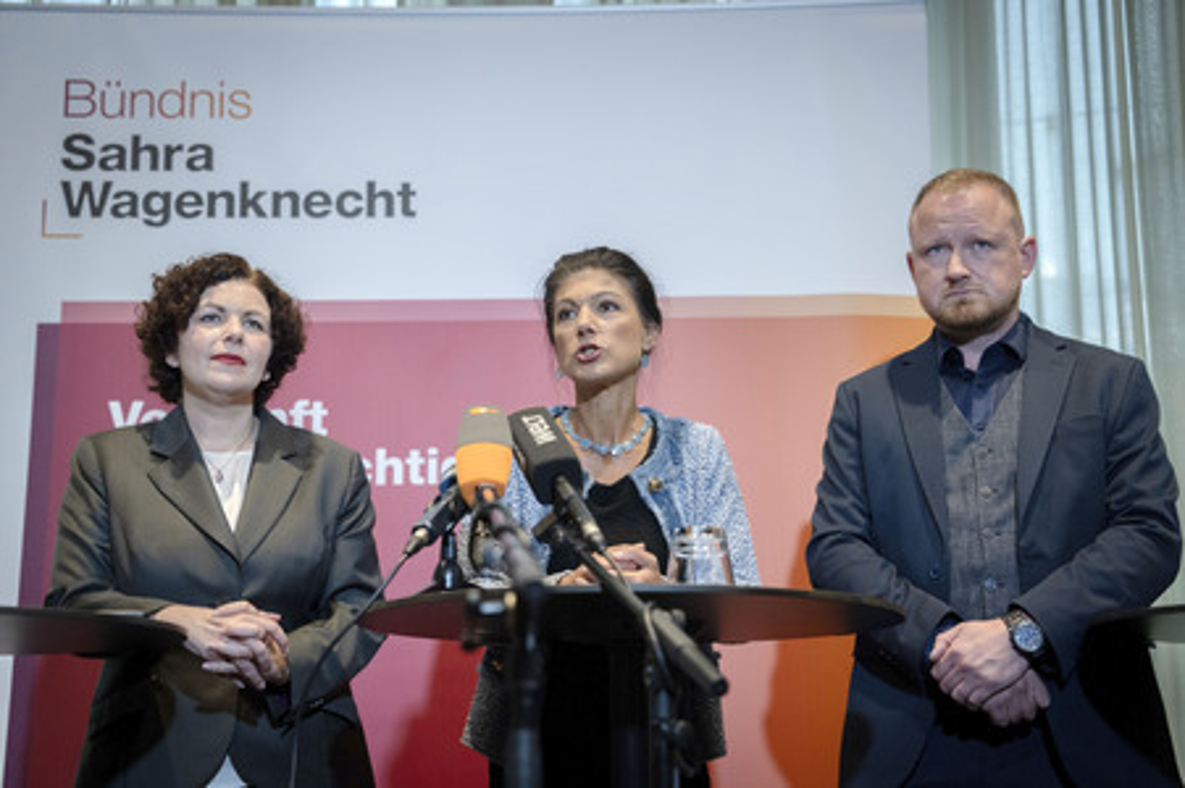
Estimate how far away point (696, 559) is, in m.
2.01
